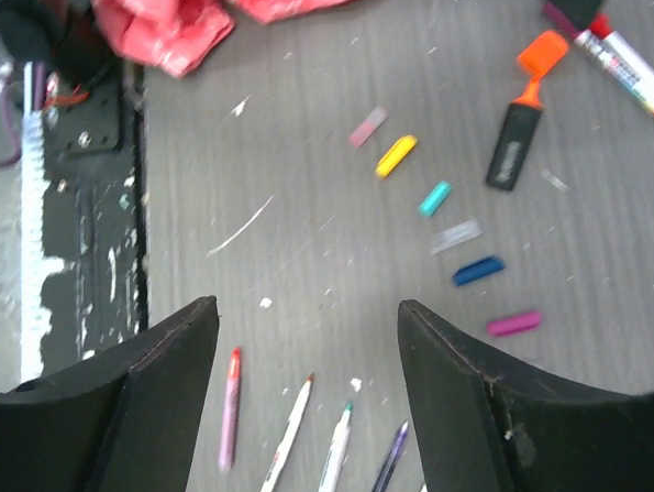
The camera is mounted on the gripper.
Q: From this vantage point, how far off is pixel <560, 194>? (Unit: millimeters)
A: about 367 millimeters
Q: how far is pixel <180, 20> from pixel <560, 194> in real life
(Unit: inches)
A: about 15.0 inches
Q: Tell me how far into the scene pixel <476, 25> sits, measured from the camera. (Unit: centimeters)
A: about 39.8 centimeters
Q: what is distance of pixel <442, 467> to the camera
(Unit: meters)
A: about 0.098 meters
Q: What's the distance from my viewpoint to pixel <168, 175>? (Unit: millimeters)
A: about 421 millimeters
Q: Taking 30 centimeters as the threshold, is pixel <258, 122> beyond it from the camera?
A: yep
